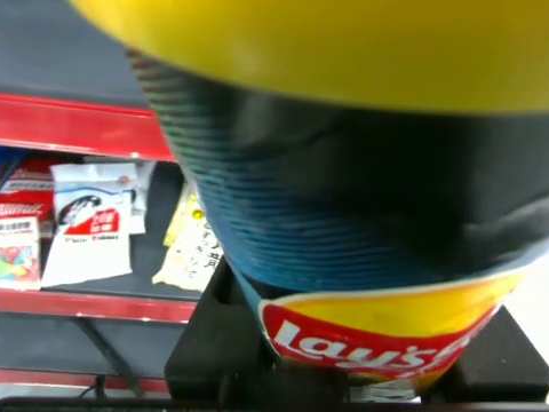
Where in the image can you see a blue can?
[399, 218]

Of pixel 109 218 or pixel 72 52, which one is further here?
pixel 109 218

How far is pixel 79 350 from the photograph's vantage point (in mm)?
985

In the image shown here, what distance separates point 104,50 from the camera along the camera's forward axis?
0.336 m

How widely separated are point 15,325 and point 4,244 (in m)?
0.475

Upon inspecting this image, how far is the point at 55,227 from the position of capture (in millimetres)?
676

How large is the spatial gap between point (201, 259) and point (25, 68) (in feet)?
1.341

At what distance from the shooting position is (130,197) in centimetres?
70.1

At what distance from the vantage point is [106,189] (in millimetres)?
702

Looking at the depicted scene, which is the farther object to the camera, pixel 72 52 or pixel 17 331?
pixel 17 331

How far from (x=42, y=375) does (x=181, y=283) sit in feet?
2.009

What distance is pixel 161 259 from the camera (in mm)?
681

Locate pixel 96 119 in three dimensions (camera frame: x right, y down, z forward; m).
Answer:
(-0.137, -0.067, 0.301)

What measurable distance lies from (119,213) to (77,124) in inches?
15.88

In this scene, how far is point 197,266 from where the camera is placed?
2.144ft

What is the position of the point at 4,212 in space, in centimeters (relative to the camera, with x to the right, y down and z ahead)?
(-45.9, 1.1, 67.5)

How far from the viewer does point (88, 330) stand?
0.993 m

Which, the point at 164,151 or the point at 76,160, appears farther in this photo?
the point at 76,160
